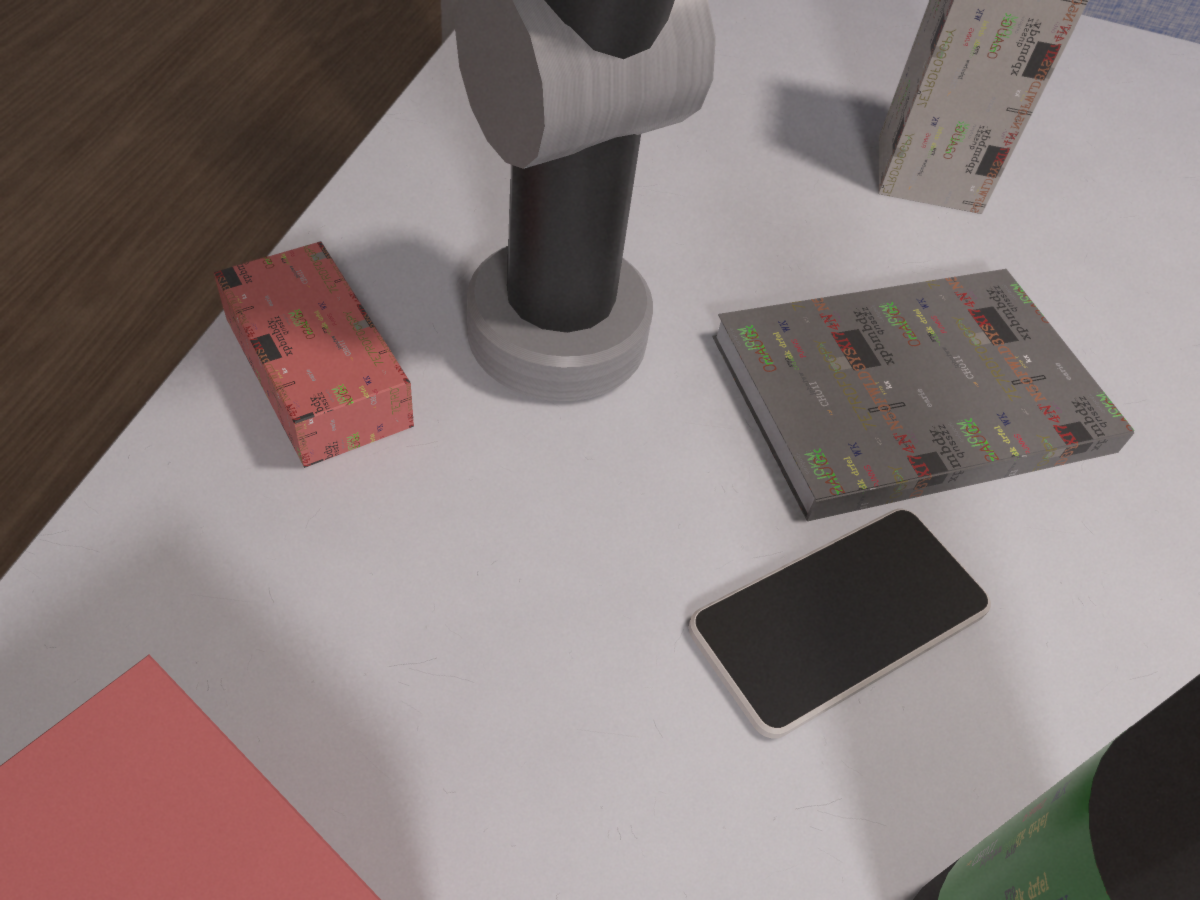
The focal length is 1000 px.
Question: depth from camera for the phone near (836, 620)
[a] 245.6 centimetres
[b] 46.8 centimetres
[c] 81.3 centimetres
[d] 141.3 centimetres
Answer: b

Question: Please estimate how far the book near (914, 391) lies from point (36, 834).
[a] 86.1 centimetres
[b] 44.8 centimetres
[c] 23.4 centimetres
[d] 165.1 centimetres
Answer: b

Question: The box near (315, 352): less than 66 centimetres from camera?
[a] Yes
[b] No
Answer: a

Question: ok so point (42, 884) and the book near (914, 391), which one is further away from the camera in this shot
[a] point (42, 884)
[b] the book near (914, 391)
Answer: b

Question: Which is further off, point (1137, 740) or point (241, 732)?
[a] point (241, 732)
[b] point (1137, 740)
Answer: a

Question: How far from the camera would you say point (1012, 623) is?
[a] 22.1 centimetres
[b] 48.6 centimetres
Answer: b

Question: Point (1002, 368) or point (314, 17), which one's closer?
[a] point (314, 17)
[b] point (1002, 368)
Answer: b

